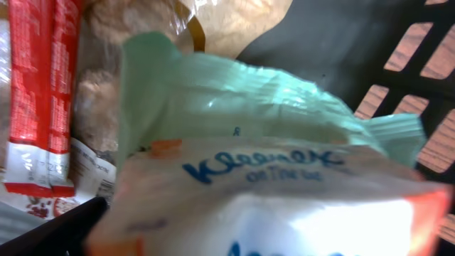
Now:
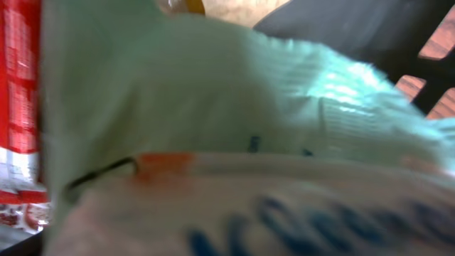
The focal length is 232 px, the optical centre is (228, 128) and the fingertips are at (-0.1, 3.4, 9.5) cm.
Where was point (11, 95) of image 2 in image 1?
[53, 107]
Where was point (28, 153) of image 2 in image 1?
[61, 154]
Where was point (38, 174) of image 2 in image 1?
[68, 171]
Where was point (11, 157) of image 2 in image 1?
[48, 157]
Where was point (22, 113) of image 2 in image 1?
[60, 120]
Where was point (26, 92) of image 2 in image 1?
[63, 104]
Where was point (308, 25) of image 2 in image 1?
[293, 44]
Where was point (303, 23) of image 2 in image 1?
[289, 43]
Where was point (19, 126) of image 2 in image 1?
[57, 131]
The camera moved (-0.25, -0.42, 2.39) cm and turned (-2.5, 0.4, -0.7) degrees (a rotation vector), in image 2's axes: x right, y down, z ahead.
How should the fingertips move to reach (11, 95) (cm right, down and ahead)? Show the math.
Match in image 1: (53, 107)
Lens distortion: small
Without the rotation = (53, 107) rotated by (2.5, -0.4, 0.7) degrees = (50, 94)
Shift in x = 50 - 11 = 39 px
Pixels from centre = 50 - 228 = -178 px
Depth = (focal length · move right - pixels from centre · move ahead) / shift = (232 · (-0.25) - (-178) · 2.39) / 39 = (-58 - (-425.42)) / 39 = 367.42 / 39 = 9.4 cm
Right of the camera = (x - centre x) · depth / focal length = (11 - 228) · 9.4 / 232 = -8.8 cm
Down from the camera = (y - centre y) · depth / focal length = (95 - 128) · 9.4 / 232 = -1.3 cm
From the fingertips = (right, down, depth) - fingertips = (-8.8, -1.3, 9.4) - (-0.1, 3.4, 9.5) = (-8.7, -4.7, -0.1) cm
Is that point where the fingertips would close? no
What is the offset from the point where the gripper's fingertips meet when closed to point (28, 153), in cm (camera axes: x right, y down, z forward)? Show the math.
Match in image 1: (61, 154)
Lens distortion: small
Without the rotation = (61, 154) rotated by (2.5, -0.4, 0.7) degrees = (59, 142)
Shift in x = 59 - 28 = 31 px
Pixels from centre = 59 - 228 = -169 px
Depth = (focal length · move right - pixels from centre · move ahead) / shift = (232 · (-0.25) - (-169) · 2.39) / 31 = (-58 - (-403.91)) / 31 = 345.91 / 31 = 11.2 cm
Right of the camera = (x - centre x) · depth / focal length = (28 - 228) · 11.2 / 232 = -9.7 cm
Down from the camera = (y - centre y) · depth / focal length = (153 - 128) · 11.2 / 232 = 1.2 cm
From the fingertips = (right, down, depth) - fingertips = (-9.7, 1.2, 11.2) - (-0.1, 3.4, 9.5) = (-9.6, -2.2, 1.7) cm
Is that point where the fingertips would close? no
